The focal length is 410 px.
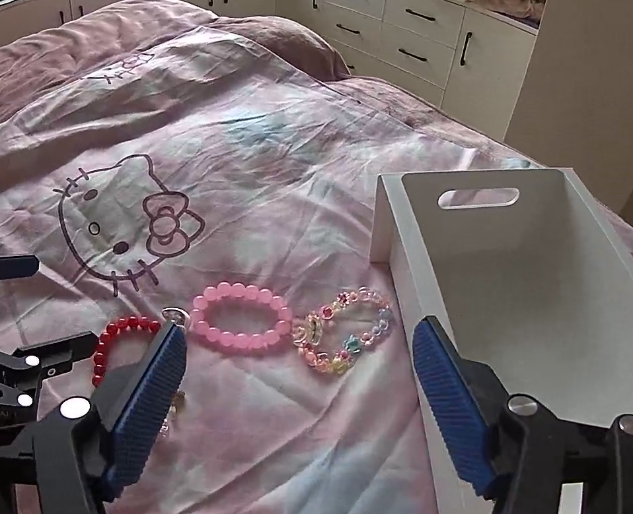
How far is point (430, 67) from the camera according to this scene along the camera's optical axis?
1.38m

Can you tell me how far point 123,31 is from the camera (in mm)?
739

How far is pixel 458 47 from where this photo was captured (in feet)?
4.08

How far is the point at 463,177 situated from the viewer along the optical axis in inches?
12.22

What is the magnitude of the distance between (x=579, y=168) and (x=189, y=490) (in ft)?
3.40

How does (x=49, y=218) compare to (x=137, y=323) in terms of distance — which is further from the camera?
(x=49, y=218)

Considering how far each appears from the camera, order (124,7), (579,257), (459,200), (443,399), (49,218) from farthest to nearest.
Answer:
1. (124,7)
2. (459,200)
3. (49,218)
4. (579,257)
5. (443,399)

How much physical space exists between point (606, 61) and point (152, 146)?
36.53 inches

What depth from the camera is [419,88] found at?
1.48m

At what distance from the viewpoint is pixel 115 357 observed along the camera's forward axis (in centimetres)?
28.1

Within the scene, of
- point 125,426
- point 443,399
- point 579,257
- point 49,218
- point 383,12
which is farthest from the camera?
point 383,12

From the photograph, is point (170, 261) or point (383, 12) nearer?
point (170, 261)

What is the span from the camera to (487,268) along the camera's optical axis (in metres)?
0.37

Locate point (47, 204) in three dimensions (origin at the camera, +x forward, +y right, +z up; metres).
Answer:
(0.346, -0.274, 0.048)

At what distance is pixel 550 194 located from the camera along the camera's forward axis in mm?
320

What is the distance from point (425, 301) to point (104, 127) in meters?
0.42

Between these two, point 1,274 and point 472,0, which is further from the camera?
point 472,0

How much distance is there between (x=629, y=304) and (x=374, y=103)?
0.44 metres

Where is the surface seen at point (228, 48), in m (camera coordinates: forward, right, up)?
(0.558, -0.135, 0.321)

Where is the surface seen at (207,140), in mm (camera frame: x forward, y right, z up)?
(439, -124, 132)

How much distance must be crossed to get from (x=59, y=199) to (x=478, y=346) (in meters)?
0.42

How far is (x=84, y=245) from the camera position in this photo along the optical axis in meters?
0.34

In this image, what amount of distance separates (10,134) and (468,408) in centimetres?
53.4
